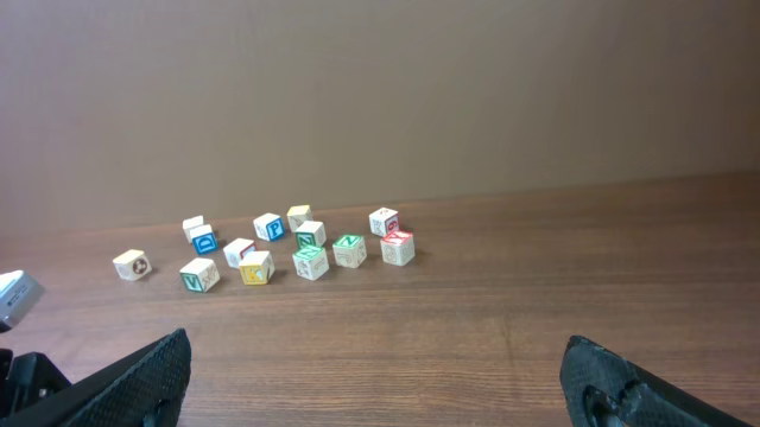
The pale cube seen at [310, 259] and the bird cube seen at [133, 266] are 0.261 m apart.
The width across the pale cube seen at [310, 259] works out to 0.040 m.
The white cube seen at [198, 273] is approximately 0.042 m in width.
